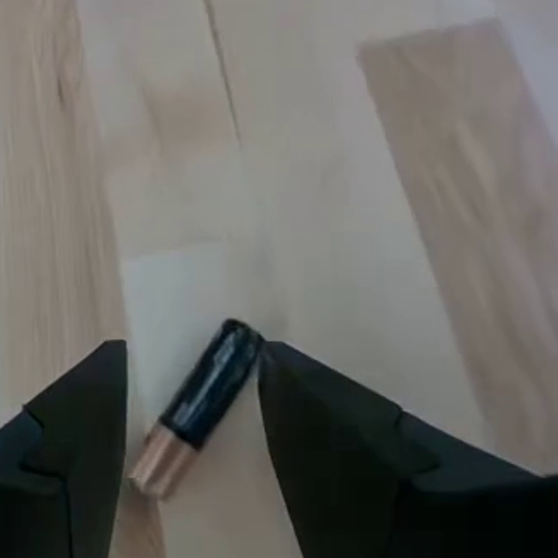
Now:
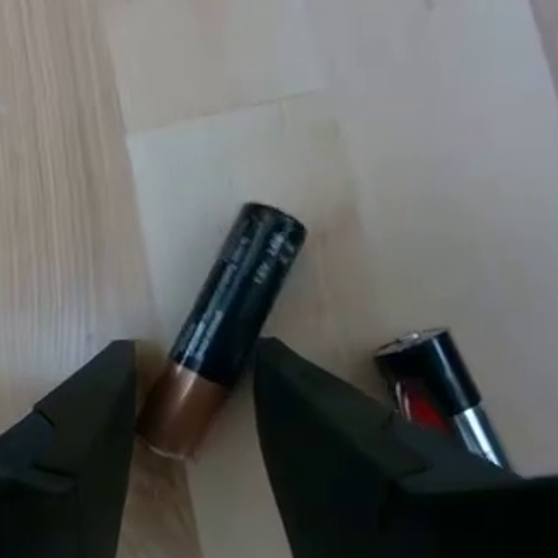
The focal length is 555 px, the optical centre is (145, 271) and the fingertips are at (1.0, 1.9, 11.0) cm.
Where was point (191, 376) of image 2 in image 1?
[173, 436]
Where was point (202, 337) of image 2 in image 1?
[184, 412]
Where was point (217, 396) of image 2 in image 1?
[190, 455]
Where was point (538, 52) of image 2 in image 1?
[407, 212]
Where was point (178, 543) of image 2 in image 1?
out of view
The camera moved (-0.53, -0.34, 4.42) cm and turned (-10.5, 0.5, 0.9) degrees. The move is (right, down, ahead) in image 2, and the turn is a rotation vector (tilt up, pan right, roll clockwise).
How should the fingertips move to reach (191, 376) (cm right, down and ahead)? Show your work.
Match in image 1: (173, 436)
Lens distortion: small
With the camera's turn undone = (173, 436) rotated by (10.5, -0.5, -0.9) degrees = (169, 329)
Shift in y = 329 - 376 = -47 px
Pixels from centre = 329 - 271 = 58 px
Depth = (focal length · move down - pixels from centre · move ahead) / shift = (555 · (-0.34) - 58 · 4.42) / (-47) = (-188.7 - 256.36) / (-47) = -445.06 / (-47) = 9.5 cm
Right of the camera = (x - centre x) · depth / focal length = (191 - 145) · 9.5 / 555 = 0.8 cm
Down from the camera = (y - centre y) · depth / focal length = (376 - 271) · 9.5 / 555 = 1.8 cm
From the fingertips = (right, down, depth) - fingertips = (0.8, 1.8, 9.5) - (1.0, 1.9, 11.0) = (-0.2, -0.1, -1.5) cm
Between the fingers? yes
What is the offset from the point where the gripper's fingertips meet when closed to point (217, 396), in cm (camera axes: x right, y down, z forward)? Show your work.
Match in image 1: (190, 455)
Lens distortion: small
With the camera's turn undone = (190, 455) rotated by (10.5, -0.5, -0.9) degrees = (185, 347)
Shift in y = 347 - 396 = -49 px
Pixels from centre = 347 - 271 = 76 px
Depth = (focal length · move down - pixels from centre · move ahead) / shift = (555 · (-0.34) - 76 · 4.42) / (-49) = (-188.7 - 335.92) / (-49) = -524.62 / (-49) = 10.7 cm
Right of the camera = (x - centre x) · depth / focal length = (217 - 145) · 10.7 / 555 = 1.4 cm
Down from the camera = (y - centre y) · depth / focal length = (396 - 271) · 10.7 / 555 = 2.4 cm
From the fingertips = (right, down, depth) - fingertips = (1.4, 2.4, 10.7) - (1.0, 1.9, 11.0) = (0.4, 0.5, -0.3) cm
Between the fingers? yes
